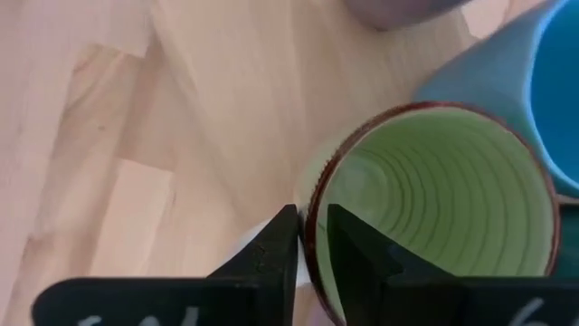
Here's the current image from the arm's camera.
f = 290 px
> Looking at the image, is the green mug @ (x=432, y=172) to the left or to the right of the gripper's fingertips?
Right.
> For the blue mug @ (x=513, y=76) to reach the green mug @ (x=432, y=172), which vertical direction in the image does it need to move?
Down.
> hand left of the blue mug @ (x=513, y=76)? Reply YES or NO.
YES.
